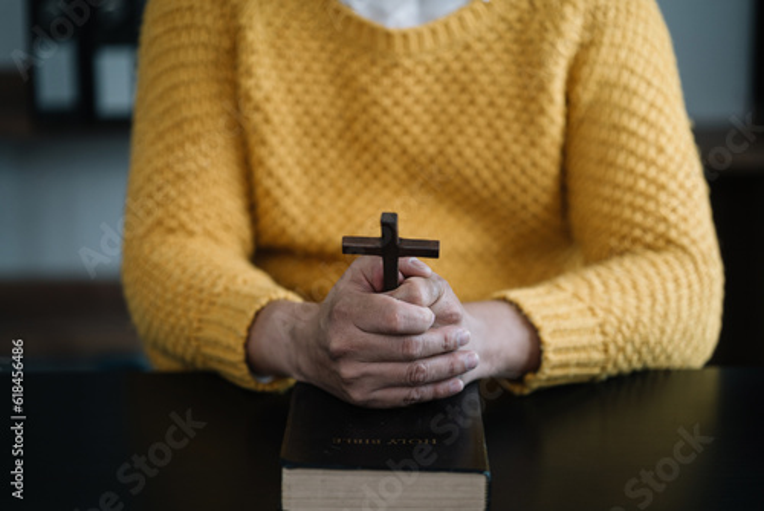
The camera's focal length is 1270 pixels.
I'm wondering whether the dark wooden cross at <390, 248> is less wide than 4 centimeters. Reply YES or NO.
NO.

